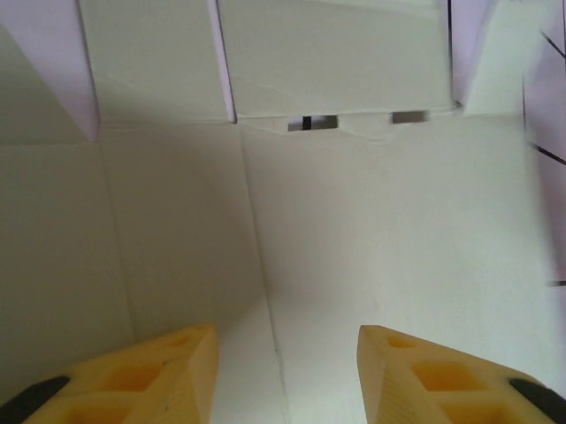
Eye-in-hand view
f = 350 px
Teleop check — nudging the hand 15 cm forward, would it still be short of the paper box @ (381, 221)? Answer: no
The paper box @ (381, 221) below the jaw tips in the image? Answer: no
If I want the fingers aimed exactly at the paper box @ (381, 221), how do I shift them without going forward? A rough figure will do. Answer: right: 4 cm / up: 0 cm
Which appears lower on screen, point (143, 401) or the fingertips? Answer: point (143, 401)
